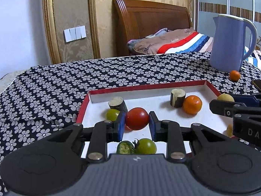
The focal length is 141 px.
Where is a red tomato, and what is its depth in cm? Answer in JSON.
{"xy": [137, 118], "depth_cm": 14.1}
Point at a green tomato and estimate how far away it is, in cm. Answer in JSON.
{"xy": [146, 146], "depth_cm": 19.6}
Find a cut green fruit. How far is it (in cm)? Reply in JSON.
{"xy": [125, 147], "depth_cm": 19.8}
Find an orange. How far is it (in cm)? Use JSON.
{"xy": [192, 104], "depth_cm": 28.0}
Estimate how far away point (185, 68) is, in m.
0.521
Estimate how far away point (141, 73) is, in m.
0.489
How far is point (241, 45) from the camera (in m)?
0.439
